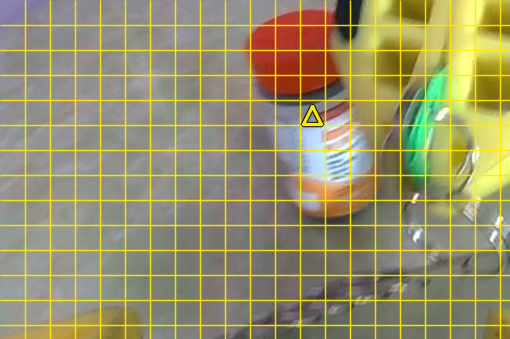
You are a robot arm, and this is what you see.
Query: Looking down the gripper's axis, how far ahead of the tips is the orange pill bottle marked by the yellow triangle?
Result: Still 18 cm.
